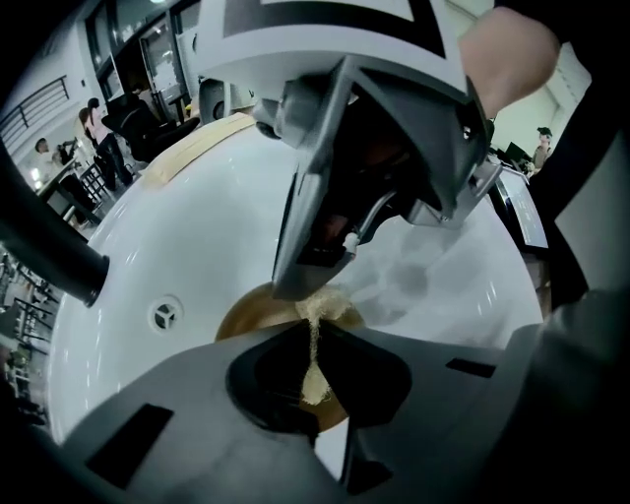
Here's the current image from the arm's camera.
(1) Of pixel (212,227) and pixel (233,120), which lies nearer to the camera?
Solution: pixel (212,227)
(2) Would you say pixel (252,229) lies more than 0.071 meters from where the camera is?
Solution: Yes
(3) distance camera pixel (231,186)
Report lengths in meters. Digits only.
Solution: 0.139
